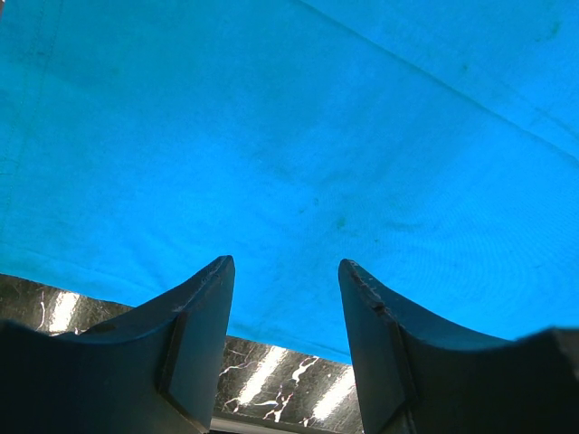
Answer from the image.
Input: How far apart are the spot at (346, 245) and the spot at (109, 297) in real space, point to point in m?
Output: I get 0.175 meters.
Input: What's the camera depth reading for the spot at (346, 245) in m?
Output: Roughly 0.257 meters from the viewpoint.
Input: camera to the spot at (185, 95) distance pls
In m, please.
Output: Maybe 0.192 meters.
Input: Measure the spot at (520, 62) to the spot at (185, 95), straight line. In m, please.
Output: ~0.195 meters
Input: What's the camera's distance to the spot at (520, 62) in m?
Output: Depth: 0.206 meters.
